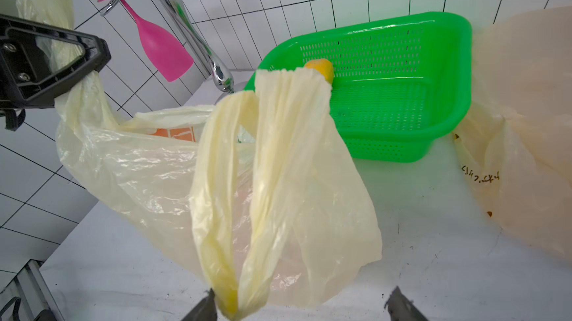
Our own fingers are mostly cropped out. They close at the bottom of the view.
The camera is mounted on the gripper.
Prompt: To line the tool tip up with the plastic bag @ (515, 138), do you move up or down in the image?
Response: Up

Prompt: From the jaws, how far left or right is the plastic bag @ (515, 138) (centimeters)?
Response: 23.6 cm right

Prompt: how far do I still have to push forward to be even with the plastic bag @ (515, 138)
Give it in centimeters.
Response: 17.9 cm

